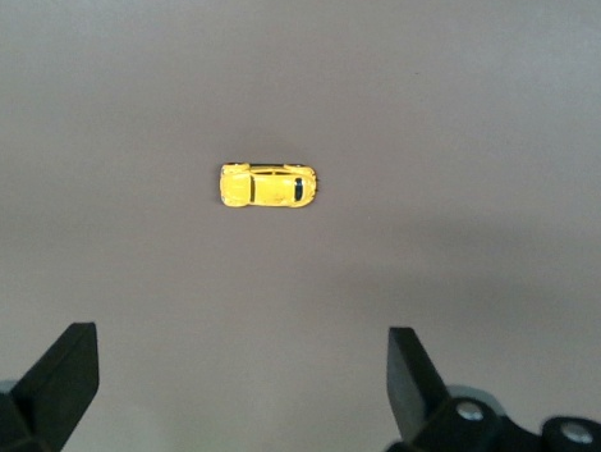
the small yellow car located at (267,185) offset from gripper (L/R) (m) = right 0.002
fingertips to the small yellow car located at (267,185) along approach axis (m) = 0.365
